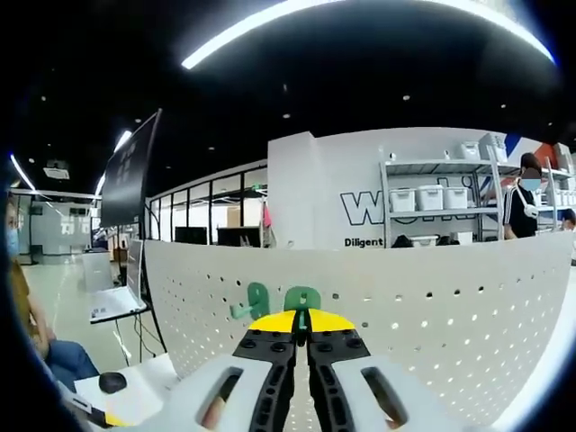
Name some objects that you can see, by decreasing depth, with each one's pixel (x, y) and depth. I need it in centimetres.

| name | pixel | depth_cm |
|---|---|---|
| black computer monitor | [240, 236] | 317.6 |
| black computer monitor | [192, 235] | 262.9 |
| white storage bin | [401, 200] | 178.0 |
| white storage bin | [428, 197] | 164.3 |
| white storage bin | [454, 198] | 154.3 |

